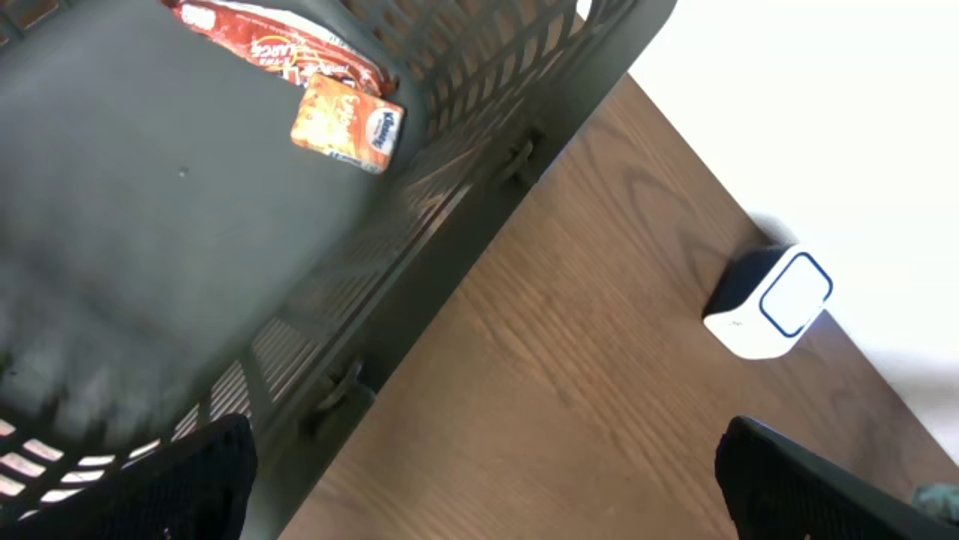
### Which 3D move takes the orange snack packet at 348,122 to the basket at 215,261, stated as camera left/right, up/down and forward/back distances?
Left 9.3 centimeters, down 10.5 centimeters, back 1.4 centimeters.

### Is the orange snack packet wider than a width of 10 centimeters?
No.

